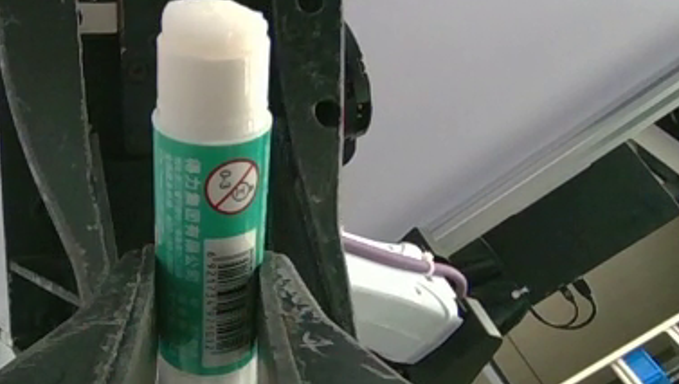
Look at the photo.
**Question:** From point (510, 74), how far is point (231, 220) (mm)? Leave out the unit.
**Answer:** 727

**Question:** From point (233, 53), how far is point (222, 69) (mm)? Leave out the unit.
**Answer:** 3

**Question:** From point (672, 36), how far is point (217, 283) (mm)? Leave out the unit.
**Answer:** 821

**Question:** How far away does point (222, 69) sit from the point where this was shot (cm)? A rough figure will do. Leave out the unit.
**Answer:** 11

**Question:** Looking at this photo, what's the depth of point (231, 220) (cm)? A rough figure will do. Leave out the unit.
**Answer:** 13

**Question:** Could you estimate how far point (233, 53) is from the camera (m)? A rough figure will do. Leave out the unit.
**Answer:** 0.11

